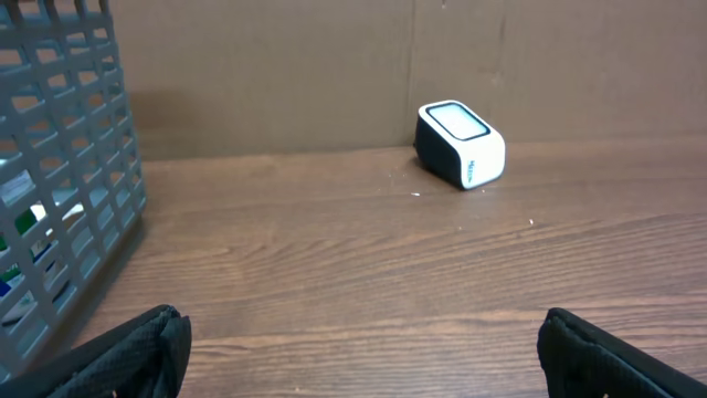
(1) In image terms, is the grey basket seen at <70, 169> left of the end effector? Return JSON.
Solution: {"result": true}
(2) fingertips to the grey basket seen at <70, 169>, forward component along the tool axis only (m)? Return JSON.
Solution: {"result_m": 0.173}
